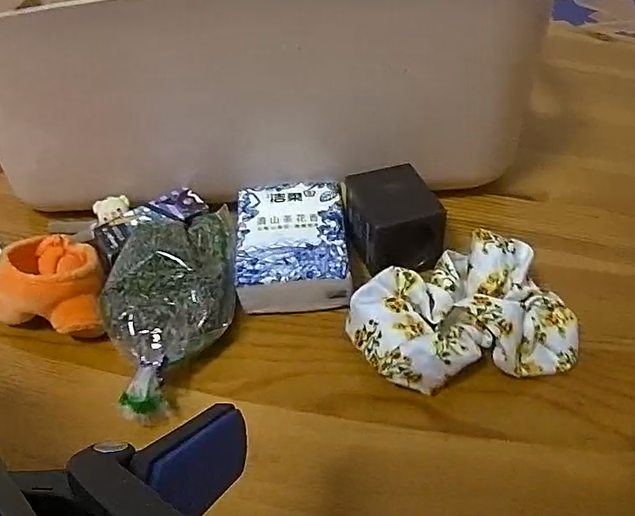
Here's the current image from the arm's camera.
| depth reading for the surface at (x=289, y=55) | 0.247 metres. |
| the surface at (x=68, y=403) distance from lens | 0.232 metres. |
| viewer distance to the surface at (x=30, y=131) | 0.272 metres. |
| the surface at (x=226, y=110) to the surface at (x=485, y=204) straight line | 0.137 metres. |
